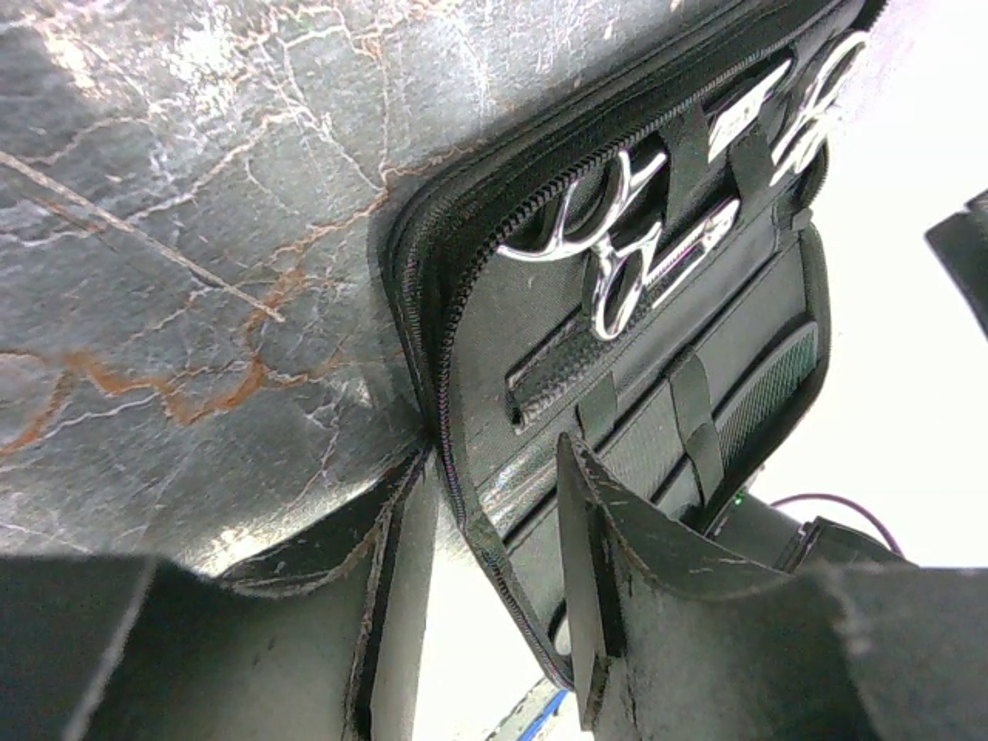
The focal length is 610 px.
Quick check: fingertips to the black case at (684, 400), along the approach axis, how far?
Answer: 2.5 in
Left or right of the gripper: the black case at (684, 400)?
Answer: right
